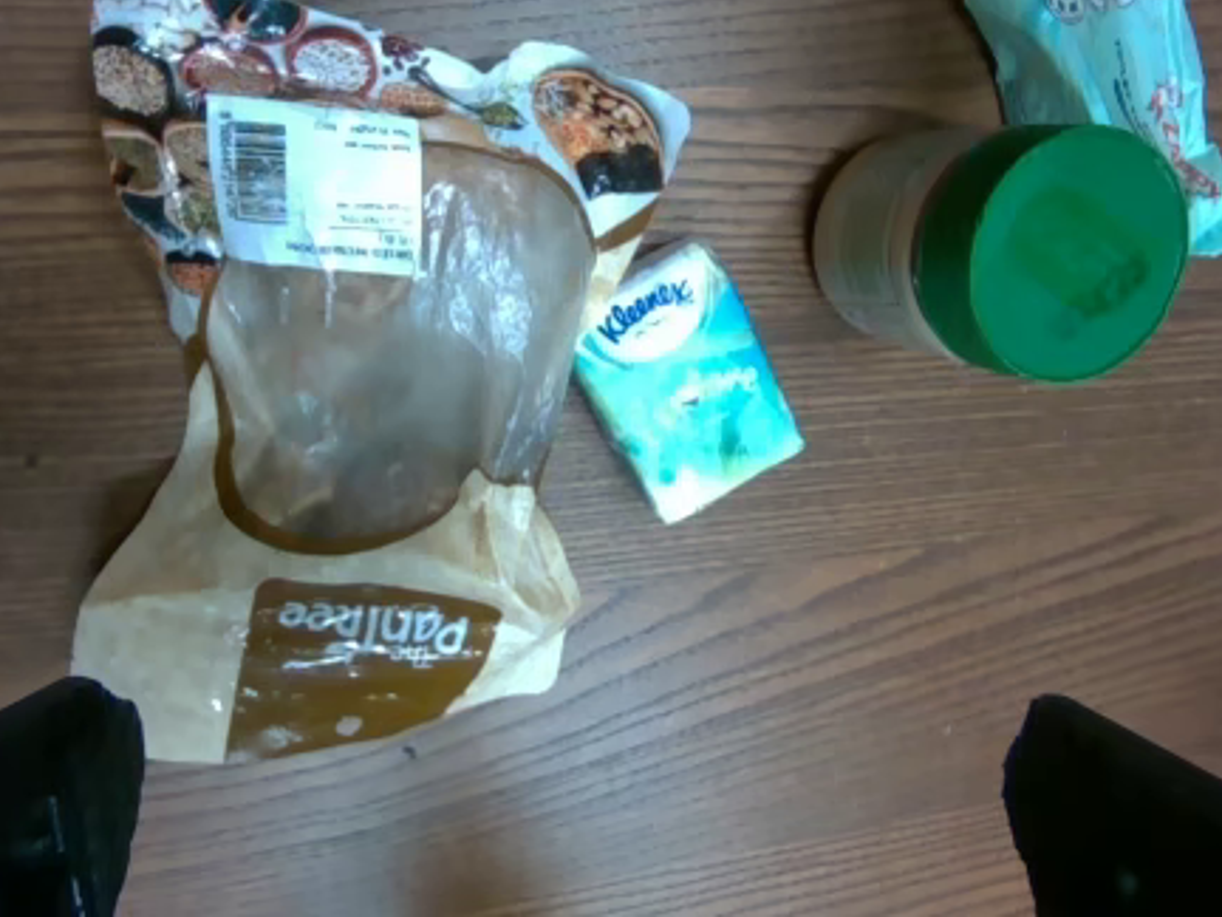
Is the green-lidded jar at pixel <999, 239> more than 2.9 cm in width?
yes
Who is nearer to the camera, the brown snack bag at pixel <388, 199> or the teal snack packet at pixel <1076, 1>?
the brown snack bag
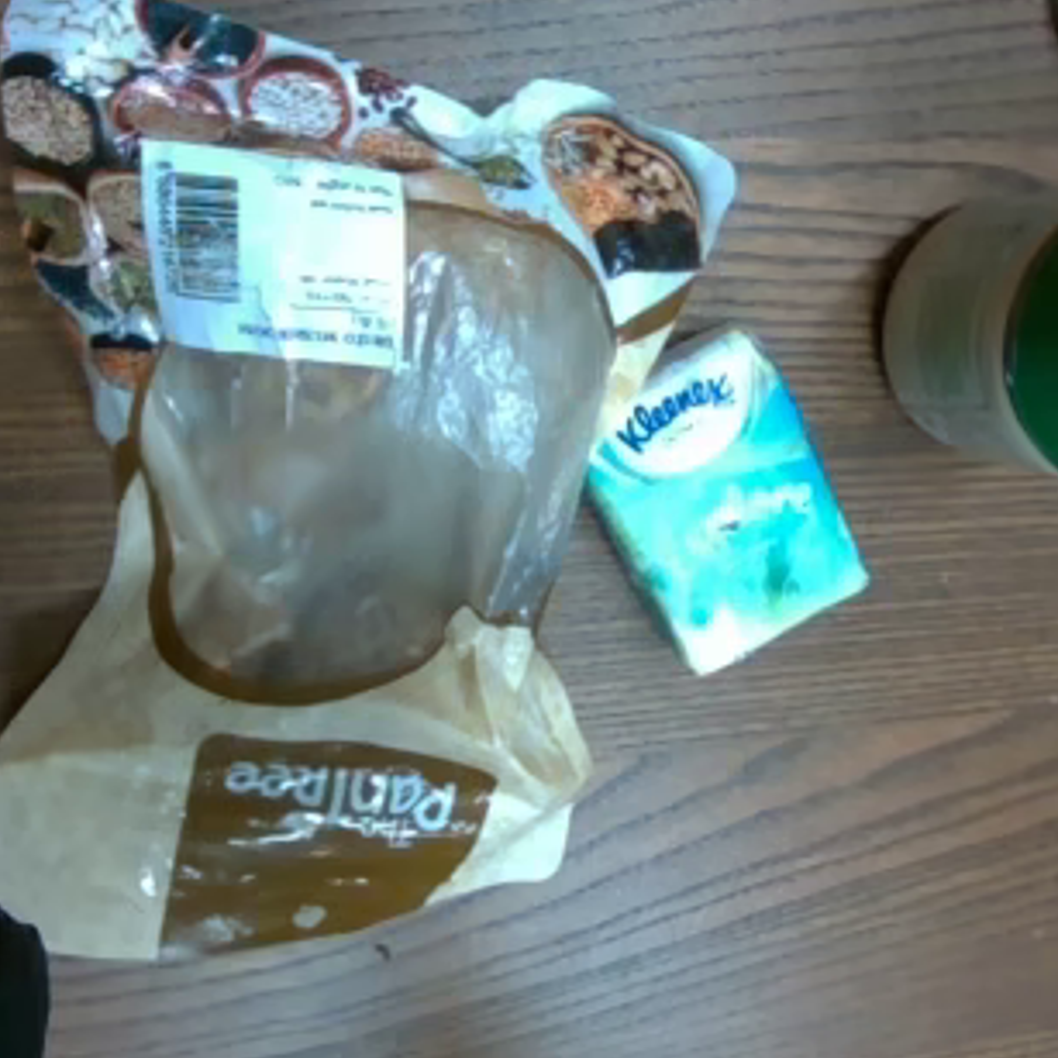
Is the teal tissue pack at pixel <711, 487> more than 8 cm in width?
no
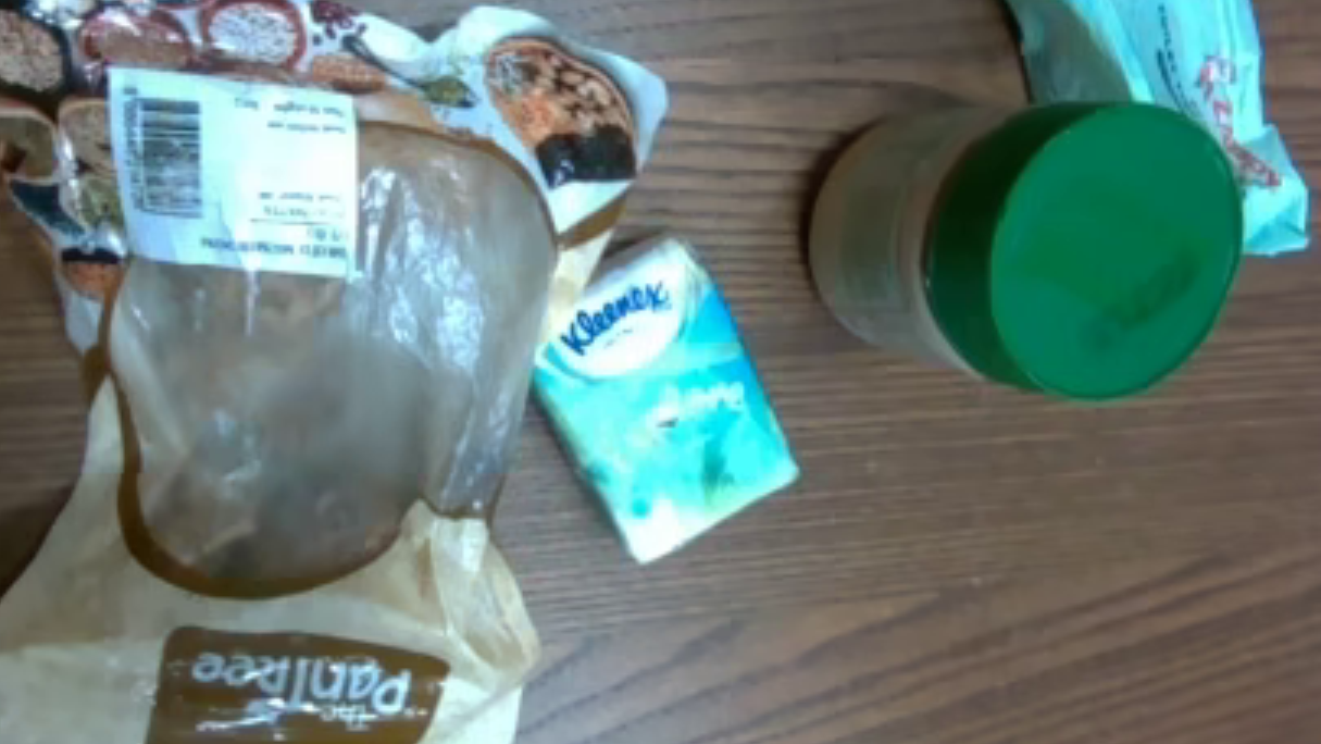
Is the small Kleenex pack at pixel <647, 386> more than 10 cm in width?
no
